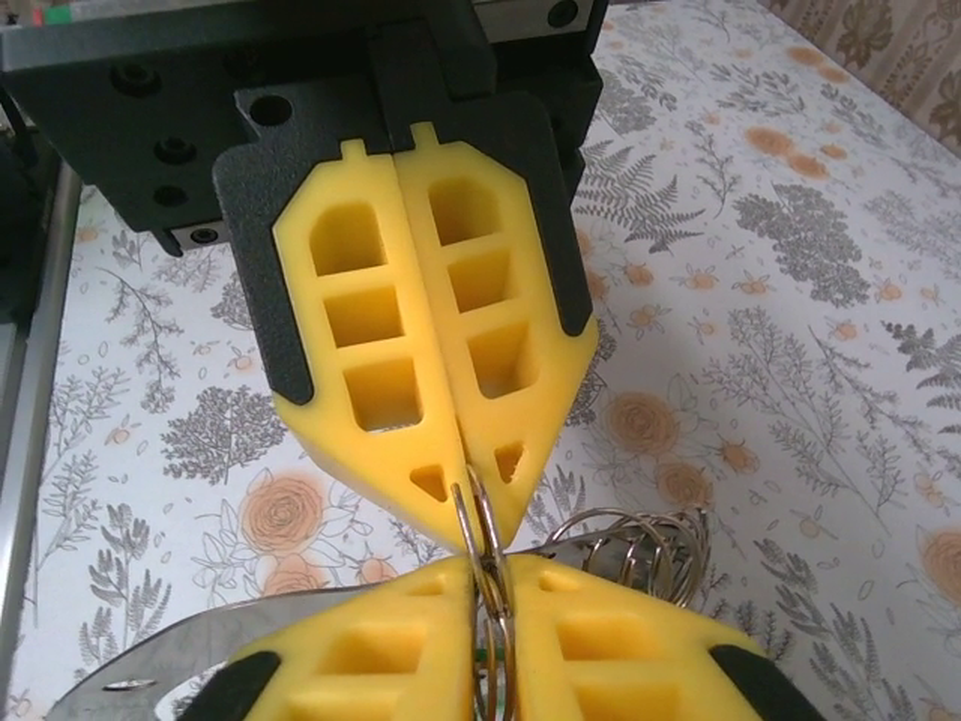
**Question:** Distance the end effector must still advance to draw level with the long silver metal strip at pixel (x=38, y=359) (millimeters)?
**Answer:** 235 millimeters ahead.

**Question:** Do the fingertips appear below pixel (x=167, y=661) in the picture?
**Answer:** No.

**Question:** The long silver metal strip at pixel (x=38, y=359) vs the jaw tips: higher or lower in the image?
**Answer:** The long silver metal strip at pixel (x=38, y=359) is higher in the image.

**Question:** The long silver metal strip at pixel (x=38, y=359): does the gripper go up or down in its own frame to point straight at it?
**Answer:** Move the gripper down.

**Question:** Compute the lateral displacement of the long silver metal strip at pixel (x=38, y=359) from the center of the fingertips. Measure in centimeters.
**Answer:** Maybe 25.6 centimeters left.

